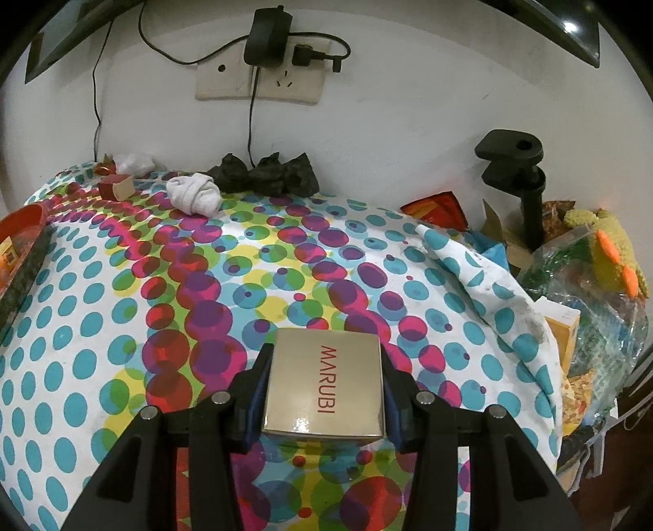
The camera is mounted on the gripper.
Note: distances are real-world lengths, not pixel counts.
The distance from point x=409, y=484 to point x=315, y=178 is 30 centimetres.
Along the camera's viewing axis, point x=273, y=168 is 27 centimetres out.
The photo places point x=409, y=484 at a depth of 10 centimetres.
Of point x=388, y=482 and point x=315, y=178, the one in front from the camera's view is point x=388, y=482.
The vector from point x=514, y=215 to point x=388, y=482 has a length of 36 centimetres.
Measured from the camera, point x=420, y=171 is 27 centimetres away.
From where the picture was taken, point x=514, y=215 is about 27 centimetres away.
